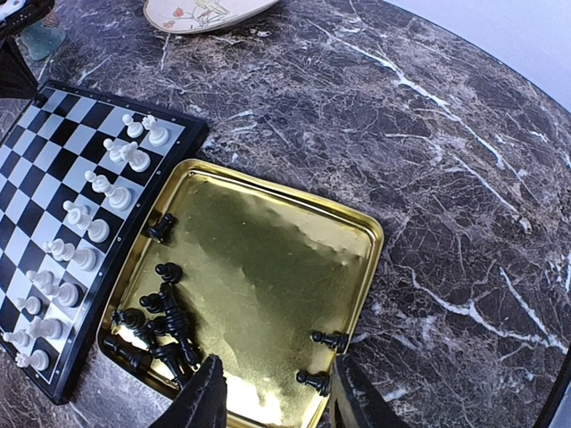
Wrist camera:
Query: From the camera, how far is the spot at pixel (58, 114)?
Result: about 28.0 centimetres
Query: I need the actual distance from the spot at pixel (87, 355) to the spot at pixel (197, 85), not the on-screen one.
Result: about 27.9 centimetres
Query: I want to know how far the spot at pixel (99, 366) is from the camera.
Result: about 19.9 centimetres
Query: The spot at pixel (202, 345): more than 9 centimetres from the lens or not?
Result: yes
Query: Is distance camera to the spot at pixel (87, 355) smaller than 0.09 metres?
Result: no
